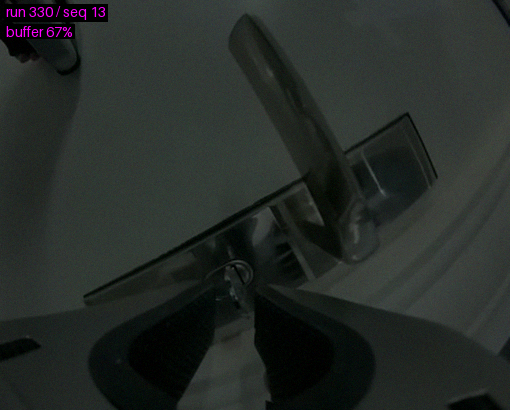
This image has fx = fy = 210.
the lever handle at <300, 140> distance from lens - 9 centimetres.
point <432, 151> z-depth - 16 centimetres.
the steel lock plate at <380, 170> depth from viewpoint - 15 centimetres.
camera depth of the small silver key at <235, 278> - 14 centimetres.
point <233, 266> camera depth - 14 centimetres.
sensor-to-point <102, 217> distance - 14 centimetres.
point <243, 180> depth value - 15 centimetres.
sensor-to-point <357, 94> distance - 15 centimetres.
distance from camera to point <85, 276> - 14 centimetres.
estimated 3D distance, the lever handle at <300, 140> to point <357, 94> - 11 centimetres.
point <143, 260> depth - 15 centimetres.
